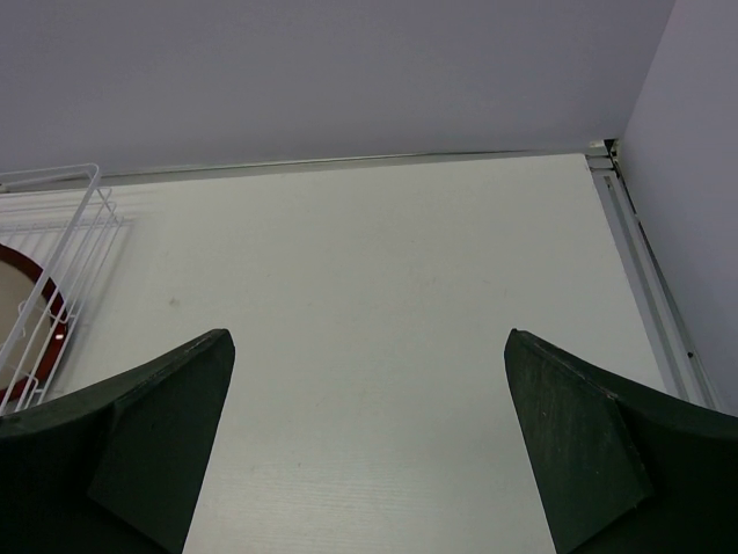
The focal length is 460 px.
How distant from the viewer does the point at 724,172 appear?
1.585ft

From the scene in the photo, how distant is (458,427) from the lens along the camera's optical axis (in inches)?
19.53

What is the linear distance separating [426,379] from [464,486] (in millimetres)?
120

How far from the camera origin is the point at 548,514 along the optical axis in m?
0.114

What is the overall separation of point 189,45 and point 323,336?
1.478ft

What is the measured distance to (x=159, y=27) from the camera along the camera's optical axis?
0.614 m

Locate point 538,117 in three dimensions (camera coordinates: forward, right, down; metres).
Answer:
(0.708, 0.264, -0.248)

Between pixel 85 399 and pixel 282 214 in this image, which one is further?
pixel 282 214

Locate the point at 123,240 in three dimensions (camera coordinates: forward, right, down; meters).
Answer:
(0.731, -0.398, -0.059)

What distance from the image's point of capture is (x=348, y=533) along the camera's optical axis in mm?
449

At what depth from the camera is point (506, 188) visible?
69.2 centimetres

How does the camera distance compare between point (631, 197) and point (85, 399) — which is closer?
point (85, 399)

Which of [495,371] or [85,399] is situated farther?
[495,371]

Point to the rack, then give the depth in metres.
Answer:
(85, 231), 0.756 metres

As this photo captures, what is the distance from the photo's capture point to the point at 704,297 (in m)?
0.520

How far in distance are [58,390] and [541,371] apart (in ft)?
2.111

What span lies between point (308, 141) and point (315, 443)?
0.494 metres

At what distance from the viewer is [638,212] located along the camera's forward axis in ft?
2.200
